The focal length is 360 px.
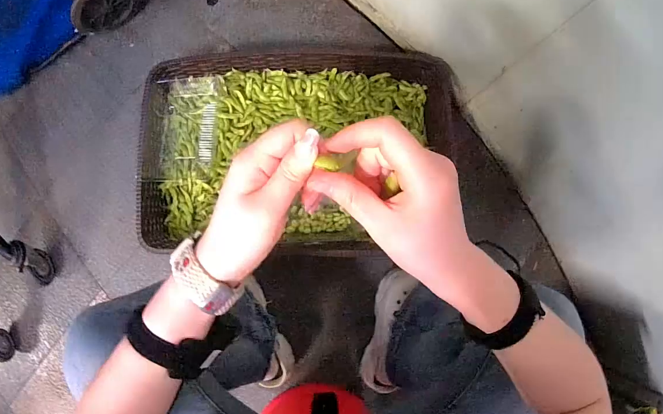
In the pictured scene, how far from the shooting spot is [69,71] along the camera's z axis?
2.372ft

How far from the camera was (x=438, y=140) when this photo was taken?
30.92 inches

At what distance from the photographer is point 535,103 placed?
1.925ft

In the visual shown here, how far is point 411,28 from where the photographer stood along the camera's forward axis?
2.324 feet

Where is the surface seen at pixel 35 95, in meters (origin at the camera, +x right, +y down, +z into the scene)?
(-0.804, -0.353, 0.711)

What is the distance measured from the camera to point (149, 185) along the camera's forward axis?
0.645 m

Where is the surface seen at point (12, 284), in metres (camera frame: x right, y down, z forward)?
(-0.889, 0.186, 0.683)

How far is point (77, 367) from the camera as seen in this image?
24.1cm

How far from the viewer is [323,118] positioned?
72.3 centimetres

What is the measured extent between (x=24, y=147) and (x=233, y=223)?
3.095 ft

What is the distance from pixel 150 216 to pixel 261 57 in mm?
399

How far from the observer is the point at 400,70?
2.455 feet

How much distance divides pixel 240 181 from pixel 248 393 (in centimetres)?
67.8

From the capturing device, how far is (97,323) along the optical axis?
26.3cm

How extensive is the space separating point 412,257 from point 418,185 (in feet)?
0.158

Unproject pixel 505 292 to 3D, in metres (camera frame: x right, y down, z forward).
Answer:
(0.122, 0.055, 0.221)

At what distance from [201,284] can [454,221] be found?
163mm
